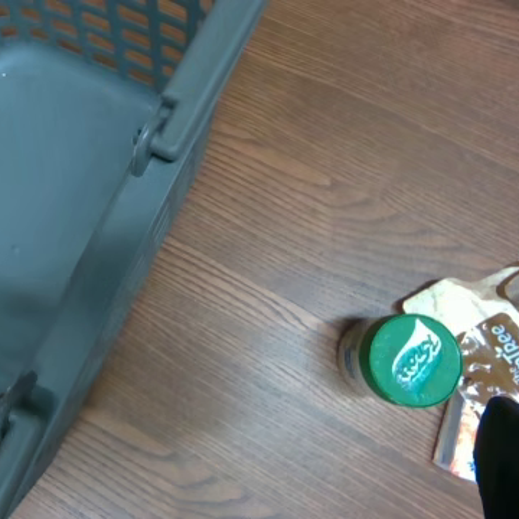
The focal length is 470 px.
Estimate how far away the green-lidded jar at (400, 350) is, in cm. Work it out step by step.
Real span ≈ 6.1 cm
Endpoints: (400, 315), (400, 404)
Span in the image = 404 − 315 = 89 px
Distance = focal length × real span ÷ span in the image = 470 × 6.1 ÷ 89 = 32.2 cm
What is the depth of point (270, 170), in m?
0.442
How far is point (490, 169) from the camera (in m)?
0.438
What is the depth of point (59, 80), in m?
0.452
